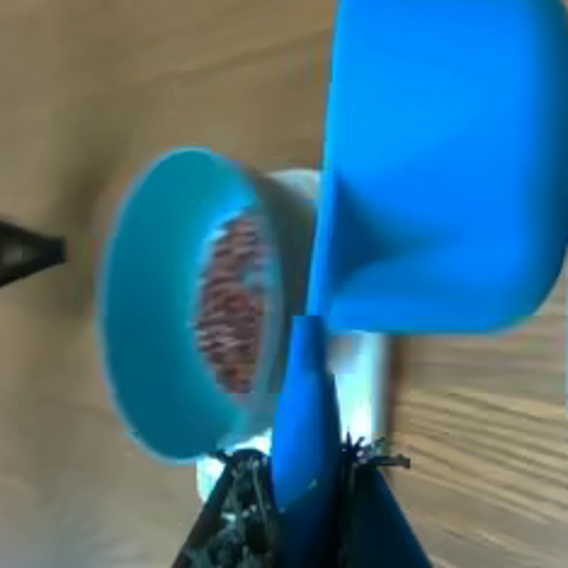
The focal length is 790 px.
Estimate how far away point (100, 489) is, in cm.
65.3
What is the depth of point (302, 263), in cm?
38.2
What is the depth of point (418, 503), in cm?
41.8
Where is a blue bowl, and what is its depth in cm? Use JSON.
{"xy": [190, 418], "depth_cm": 45.7}
